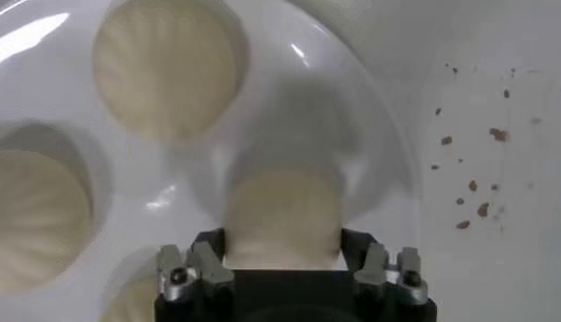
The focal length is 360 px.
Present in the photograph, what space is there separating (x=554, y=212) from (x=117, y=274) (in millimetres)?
322

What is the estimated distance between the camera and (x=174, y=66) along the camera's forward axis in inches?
7.59

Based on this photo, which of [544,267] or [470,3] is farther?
[544,267]

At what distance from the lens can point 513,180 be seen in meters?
0.272

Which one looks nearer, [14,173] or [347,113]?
[14,173]

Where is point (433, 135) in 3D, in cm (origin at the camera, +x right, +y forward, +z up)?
(10.9, 25.8, 1.8)

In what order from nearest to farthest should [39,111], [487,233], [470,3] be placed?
[39,111]
[470,3]
[487,233]

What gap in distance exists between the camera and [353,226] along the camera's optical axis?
9.64 inches

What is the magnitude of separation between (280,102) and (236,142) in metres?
0.038

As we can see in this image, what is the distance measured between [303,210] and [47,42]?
17.7 centimetres

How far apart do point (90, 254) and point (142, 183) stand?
0.190 feet

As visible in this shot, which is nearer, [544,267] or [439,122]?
[439,122]

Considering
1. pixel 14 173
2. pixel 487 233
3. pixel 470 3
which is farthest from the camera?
pixel 487 233

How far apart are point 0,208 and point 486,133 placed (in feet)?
1.008

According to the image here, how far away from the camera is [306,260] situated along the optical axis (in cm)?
20.8

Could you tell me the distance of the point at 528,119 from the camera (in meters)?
0.267

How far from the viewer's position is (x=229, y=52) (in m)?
0.209

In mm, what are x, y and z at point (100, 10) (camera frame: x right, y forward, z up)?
(-103, 199, 86)

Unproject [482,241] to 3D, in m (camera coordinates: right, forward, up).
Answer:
(0.152, 0.274, -0.061)

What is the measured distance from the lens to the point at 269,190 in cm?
22.1

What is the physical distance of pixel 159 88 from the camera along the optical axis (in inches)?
7.62

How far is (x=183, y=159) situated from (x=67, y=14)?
4.18 inches

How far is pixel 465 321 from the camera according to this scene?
11.03 inches
